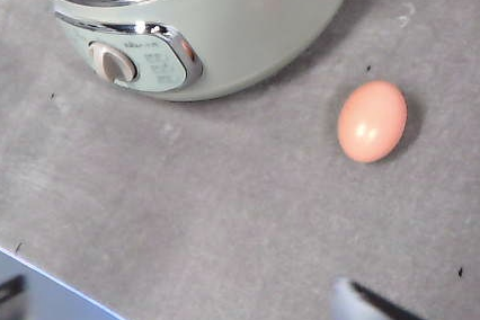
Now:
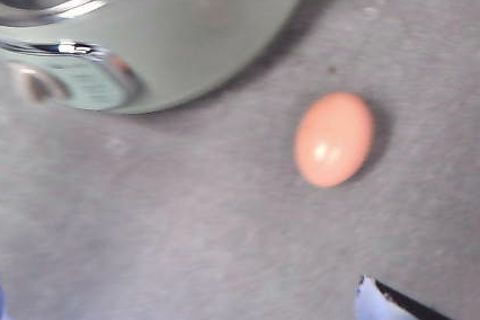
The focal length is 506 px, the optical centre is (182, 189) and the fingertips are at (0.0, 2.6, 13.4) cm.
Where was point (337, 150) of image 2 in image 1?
[374, 131]
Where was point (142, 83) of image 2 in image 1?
[203, 66]
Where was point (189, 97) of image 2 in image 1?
[241, 86]
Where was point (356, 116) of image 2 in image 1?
[392, 101]
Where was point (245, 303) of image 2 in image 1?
[288, 266]
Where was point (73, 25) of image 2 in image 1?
[148, 7]
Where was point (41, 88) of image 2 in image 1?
[113, 67]
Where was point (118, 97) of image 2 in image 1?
[181, 78]
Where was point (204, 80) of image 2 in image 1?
[256, 69]
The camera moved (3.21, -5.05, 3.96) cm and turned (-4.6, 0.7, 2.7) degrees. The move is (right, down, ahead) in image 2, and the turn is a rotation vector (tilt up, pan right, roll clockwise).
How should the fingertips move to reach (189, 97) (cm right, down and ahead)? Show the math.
Match in image 1: (241, 86)
Lens distortion: small
Corrected for the turn = (241, 86) rotated by (4.6, -0.7, -2.7) degrees = (230, 40)
Parallax in y = 40 − 97 = -57 px
Pixels from centre = 40 − 189 = -149 px
Depth = (focal length × move down − pixels from centre × move ahead) ÷ parallax = (506 × (-5.05) − (-149) × 3.96) ÷ (-57) = (-2555.3 − (-590.04)) ÷ (-57) = -1965.26 ÷ (-57) = 34.5 cm
Right of the camera = (x − centre x) × depth ÷ focal length = (189 − 182) × 34.5 ÷ 506 = 0.5 cm
Down from the camera = (y − centre y) × depth ÷ focal length = (97 − 189) × 34.5 ÷ 506 = -6.3 cm
Offset = (right, down, depth) − fingertips = (0.5, -6.3, 34.5) − (0.0, 2.6, 13.4) = (0.5, -8.9, 21.1) cm
Between the fingers? no
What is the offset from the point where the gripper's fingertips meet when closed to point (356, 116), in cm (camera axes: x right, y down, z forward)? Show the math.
Match in image 1: (392, 101)
Lens distortion: small
Corrected for the turn = (392, 101) rotated by (4.6, -0.7, -2.7) degrees = (383, 49)
Parallax in y = 49 − 116 = -67 px
Pixels from centre = 49 − 189 = -140 px
Depth = (focal length × move down − pixels from centre × move ahead) ÷ parallax = (506 × (-5.05) − (-140) × 3.96) ÷ (-67) = (-2555.3 − (-554.4)) ÷ (-67) = -2000.9 ÷ (-67) = 29.9 cm
Right of the camera = (x − centre x) × depth ÷ focal length = (356 − 182) × 29.9 ÷ 506 = 10.3 cm
Down from the camera = (y − centre y) × depth ÷ focal length = (116 − 189) × 29.9 ÷ 506 = -4.3 cm
Offset = (right, down, depth) − fingertips = (10.3, -4.3, 29.9) − (0.0, 2.6, 13.4) = (10.3, -6.9, 16.5) cm
Between the fingers? no
